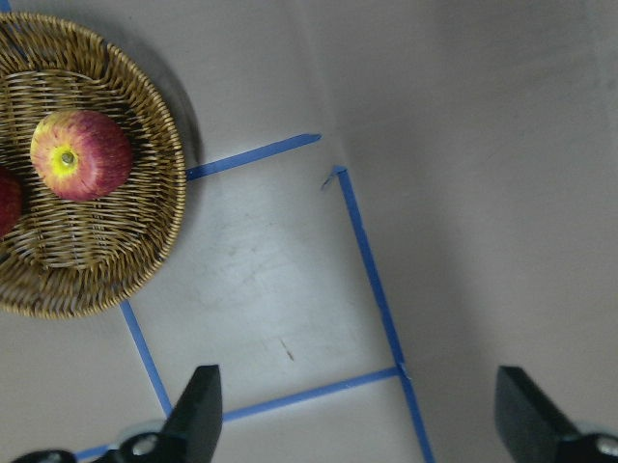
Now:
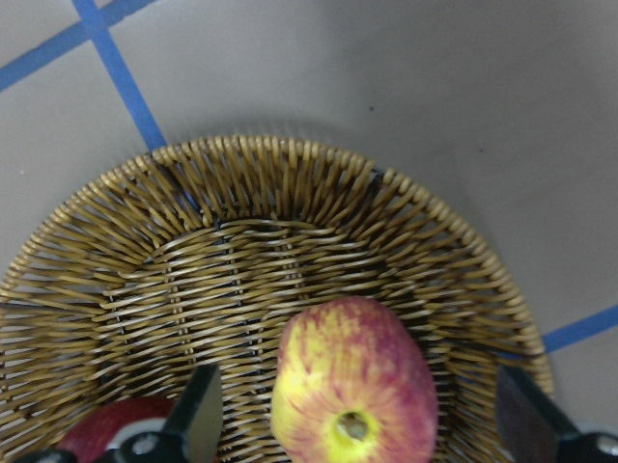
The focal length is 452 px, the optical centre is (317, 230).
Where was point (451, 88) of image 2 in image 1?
[170, 10]
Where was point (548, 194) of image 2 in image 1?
[220, 79]
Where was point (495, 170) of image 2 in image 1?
[193, 61]
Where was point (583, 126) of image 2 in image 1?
[239, 43]
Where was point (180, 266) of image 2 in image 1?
[15, 90]
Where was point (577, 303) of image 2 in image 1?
[235, 145]
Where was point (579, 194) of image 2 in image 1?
[237, 81]
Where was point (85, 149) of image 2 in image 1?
out of view
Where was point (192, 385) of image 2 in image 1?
on the gripper
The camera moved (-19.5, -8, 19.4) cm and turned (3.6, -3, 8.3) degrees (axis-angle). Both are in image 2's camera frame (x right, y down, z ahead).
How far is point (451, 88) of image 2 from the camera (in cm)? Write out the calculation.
Match in image 1: (170, 10)
Lens distortion: small
Corrected for the turn = (170, 10) rotated by (-3.6, 3, -8.3) degrees = (172, 68)
Disparity in x = 172 - 451 = -279 px
Pixels from centre = 172 - 317 = -145 px
Depth = (focal length · move right - pixels from centre · move ahead) / disparity = (452 · (-19.5) - (-145) · 19.4) / (-279) = (-8814 - (-2813)) / (-279) = -6001 / (-279) = 21.5 cm
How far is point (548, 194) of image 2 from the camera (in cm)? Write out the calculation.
Match in image 1: (220, 79)
Lens distortion: small
Corrected for the turn = (220, 79) rotated by (-3.6, 3, -8.3) degrees = (228, 125)
Disparity in x = 228 - 548 = -320 px
Pixels from centre = 228 - 317 = -89 px
Depth = (focal length · move right - pixels from centre · move ahead) / disparity = (452 · (-19.5) - (-89) · 19.4) / (-320) = (-8814 - (-1726.6)) / (-320) = -7087.4 / (-320) = 22.1 cm
